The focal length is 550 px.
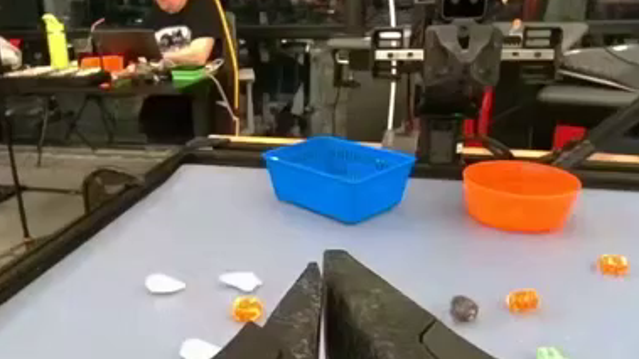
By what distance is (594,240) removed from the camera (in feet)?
1.888

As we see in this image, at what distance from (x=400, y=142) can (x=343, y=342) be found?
2.534 feet

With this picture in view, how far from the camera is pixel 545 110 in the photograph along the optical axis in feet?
3.425

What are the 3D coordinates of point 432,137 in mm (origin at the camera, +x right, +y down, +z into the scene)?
(147, -56, 748)

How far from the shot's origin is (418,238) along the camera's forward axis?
57.1 centimetres

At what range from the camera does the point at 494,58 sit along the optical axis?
553 millimetres

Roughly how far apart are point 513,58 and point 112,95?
5.968 ft

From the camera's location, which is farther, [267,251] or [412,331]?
[267,251]

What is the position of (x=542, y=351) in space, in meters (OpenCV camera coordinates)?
(0.148, 0.116, 0.383)

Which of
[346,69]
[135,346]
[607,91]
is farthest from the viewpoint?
[346,69]

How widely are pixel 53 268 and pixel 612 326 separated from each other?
470 mm

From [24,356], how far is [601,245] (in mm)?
525

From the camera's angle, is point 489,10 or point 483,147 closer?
point 489,10

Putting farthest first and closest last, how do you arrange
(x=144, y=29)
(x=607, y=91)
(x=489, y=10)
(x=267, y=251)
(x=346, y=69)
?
(x=144, y=29) > (x=346, y=69) > (x=607, y=91) > (x=489, y=10) > (x=267, y=251)

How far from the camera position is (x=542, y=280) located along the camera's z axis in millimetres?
493

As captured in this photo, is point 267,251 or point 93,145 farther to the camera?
point 93,145

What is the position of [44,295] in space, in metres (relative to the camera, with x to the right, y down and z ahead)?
(-0.234, 0.099, 0.440)

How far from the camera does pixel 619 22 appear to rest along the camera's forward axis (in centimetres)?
346.9

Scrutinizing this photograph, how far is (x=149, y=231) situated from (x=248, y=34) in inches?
103.51

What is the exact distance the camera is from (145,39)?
2.334m

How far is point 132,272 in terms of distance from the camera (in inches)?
19.16

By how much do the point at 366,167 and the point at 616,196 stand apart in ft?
0.976

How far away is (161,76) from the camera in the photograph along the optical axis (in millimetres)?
2160
